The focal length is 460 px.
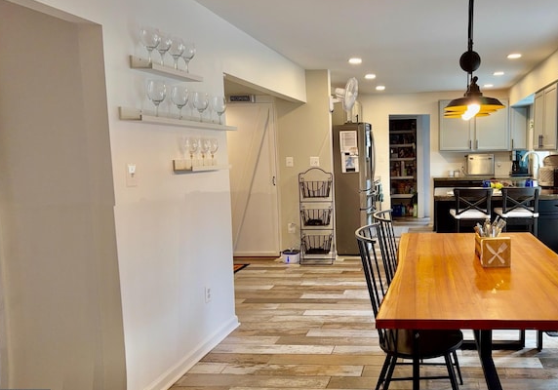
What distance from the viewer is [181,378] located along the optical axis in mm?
2780

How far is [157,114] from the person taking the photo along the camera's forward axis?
2.58 m

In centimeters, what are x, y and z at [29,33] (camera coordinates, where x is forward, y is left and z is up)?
(226, 121, 79)

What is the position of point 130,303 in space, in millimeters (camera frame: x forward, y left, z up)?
(2340, 753, -551)

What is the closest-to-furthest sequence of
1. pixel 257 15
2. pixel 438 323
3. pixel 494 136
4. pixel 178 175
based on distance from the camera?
pixel 438 323
pixel 178 175
pixel 257 15
pixel 494 136

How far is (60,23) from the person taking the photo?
2.19m

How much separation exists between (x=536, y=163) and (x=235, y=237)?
4680 mm

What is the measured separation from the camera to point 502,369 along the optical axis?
8.90 feet

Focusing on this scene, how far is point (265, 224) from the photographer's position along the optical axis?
6071mm

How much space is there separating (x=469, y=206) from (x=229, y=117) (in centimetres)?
317

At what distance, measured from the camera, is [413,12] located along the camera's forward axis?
3.30m

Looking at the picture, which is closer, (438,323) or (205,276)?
(438,323)

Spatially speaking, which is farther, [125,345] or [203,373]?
[203,373]

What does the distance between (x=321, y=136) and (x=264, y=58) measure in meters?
1.67

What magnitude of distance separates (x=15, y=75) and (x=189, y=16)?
1.15 meters

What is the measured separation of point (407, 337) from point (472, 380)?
75 cm

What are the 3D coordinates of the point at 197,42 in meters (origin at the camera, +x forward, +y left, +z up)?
(3.09, 0.55, 1.03)

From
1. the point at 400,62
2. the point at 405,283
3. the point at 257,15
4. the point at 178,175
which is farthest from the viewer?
the point at 400,62

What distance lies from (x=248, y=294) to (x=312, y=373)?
1790 mm

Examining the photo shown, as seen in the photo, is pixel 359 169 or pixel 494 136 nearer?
pixel 359 169

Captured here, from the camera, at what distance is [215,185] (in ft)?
10.8

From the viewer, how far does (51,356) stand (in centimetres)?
239

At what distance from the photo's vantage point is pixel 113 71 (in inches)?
88.6
